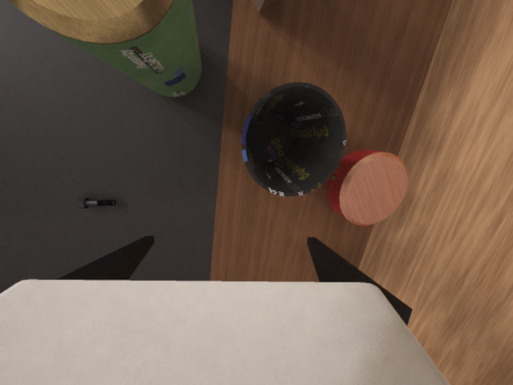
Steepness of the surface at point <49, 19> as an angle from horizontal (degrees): 45 deg
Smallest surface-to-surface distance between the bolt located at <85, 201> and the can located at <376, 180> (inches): 8.8 inches
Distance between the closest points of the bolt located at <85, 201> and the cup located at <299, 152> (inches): 5.2 inches
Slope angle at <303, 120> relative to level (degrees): 79 deg
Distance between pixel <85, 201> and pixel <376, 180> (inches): 11.3 inches
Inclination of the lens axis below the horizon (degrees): 68 deg
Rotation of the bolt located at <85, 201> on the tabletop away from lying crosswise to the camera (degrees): 4 deg
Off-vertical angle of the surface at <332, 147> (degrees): 8 deg
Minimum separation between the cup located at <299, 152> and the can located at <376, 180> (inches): 2.0 inches
